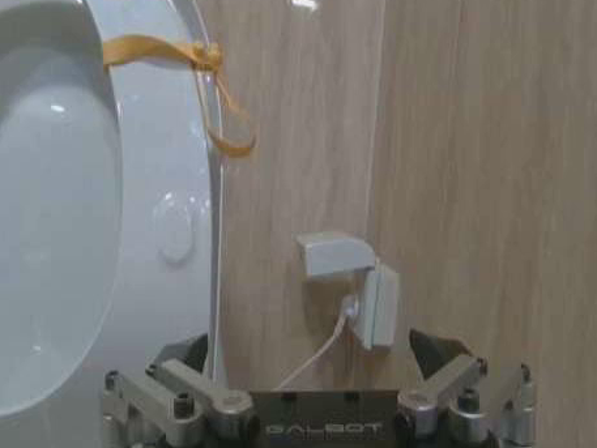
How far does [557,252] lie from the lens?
1.346 feet

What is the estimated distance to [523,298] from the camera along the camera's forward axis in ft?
1.470

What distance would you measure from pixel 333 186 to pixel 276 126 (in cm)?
13.1

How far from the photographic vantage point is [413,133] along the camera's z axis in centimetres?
72.2

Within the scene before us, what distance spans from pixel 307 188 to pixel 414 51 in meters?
0.264

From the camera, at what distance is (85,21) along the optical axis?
0.419m

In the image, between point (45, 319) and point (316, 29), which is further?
point (316, 29)

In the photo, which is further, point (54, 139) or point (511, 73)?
point (511, 73)

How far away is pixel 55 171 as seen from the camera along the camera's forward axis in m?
0.433

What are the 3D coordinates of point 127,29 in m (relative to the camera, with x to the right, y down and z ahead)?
(-0.162, -0.138, 0.392)

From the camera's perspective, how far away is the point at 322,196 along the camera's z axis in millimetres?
757

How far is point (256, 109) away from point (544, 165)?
459 mm

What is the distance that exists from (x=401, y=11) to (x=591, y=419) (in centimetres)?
62.0

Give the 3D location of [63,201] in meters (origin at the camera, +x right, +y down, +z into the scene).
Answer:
(-0.244, -0.018, 0.433)

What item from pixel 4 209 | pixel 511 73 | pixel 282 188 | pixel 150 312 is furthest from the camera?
pixel 282 188

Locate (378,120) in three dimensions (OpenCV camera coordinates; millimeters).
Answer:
(149, -145, 786)

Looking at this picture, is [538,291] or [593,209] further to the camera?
[538,291]

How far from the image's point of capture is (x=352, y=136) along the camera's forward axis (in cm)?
77.4

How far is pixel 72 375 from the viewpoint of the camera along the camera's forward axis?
1.151ft

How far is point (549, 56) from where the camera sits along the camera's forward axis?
1.448ft

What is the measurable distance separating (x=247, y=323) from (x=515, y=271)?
42.7 cm

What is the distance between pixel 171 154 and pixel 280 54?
419mm

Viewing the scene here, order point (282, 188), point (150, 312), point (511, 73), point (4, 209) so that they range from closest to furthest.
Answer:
point (150, 312) < point (4, 209) < point (511, 73) < point (282, 188)
